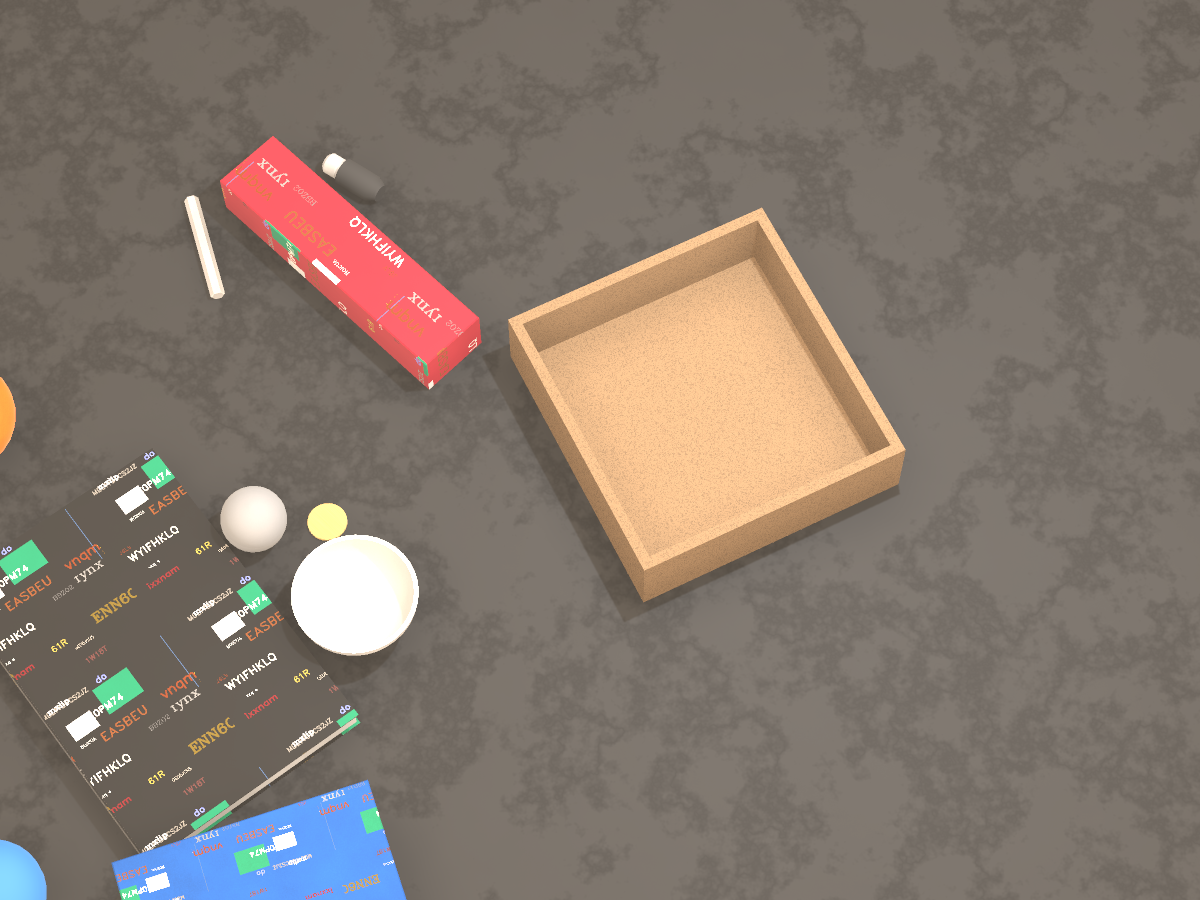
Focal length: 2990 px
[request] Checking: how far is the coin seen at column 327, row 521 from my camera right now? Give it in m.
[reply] 1.95 meters
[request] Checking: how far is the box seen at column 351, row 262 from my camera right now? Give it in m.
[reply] 1.99 meters
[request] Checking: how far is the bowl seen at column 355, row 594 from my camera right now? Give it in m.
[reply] 1.93 meters
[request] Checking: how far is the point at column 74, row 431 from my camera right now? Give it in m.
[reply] 1.98 meters
